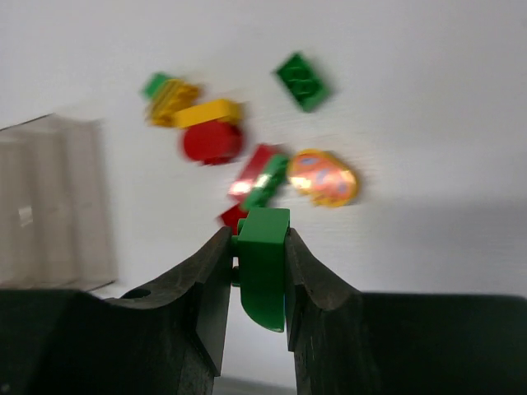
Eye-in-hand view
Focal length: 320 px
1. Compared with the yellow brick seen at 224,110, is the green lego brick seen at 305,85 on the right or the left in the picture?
right
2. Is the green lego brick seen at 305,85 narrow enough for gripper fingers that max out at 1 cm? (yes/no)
No
